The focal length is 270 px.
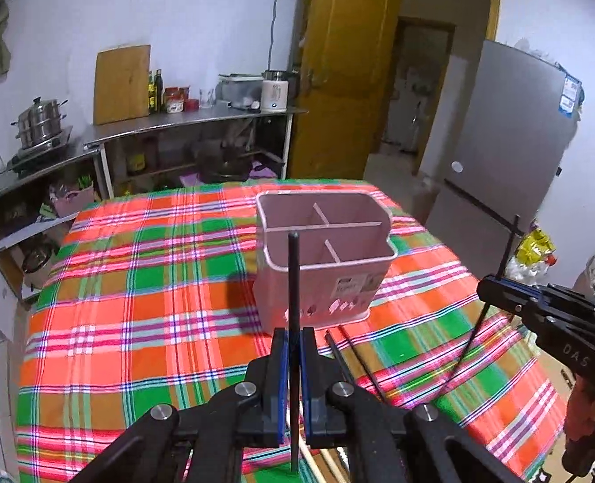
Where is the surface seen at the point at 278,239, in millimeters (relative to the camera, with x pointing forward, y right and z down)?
(286, -20, -2)

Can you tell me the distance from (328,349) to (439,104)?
125.24 inches

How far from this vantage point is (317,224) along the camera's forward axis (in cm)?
32.6

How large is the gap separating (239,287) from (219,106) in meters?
1.462

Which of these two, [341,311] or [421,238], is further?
[421,238]

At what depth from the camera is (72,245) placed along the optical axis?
0.385 meters

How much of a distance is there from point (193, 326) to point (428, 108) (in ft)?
14.028

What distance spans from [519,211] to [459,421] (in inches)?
43.07

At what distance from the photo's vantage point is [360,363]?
296 millimetres

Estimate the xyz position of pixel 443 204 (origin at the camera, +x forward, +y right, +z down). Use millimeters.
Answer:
(1219, 731, -197)

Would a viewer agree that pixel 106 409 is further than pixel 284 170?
No

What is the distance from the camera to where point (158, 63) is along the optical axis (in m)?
1.168

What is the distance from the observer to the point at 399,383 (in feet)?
0.909

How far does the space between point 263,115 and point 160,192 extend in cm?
91.8

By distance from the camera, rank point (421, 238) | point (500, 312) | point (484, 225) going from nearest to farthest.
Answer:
point (500, 312)
point (421, 238)
point (484, 225)

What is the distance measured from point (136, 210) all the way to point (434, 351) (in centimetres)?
60.4

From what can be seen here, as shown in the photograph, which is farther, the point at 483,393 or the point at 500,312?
the point at 500,312

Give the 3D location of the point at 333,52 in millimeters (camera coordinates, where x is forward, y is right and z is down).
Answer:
(1431, 233, -1226)

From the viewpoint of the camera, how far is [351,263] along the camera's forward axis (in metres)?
0.273

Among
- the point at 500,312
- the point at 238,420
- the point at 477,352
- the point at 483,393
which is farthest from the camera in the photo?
the point at 500,312

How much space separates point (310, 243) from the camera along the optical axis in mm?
303

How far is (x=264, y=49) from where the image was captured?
1.506 meters

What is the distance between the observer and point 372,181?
103.22 inches
